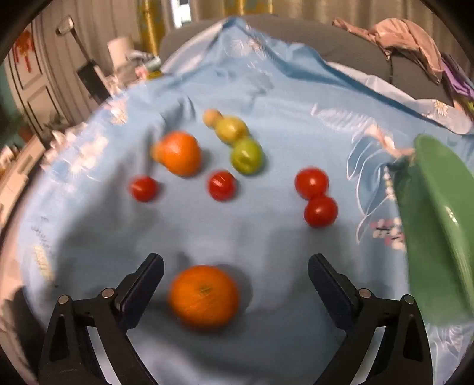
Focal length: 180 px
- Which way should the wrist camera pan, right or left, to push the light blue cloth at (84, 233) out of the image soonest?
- Right
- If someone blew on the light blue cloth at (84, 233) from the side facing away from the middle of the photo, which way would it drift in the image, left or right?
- Right
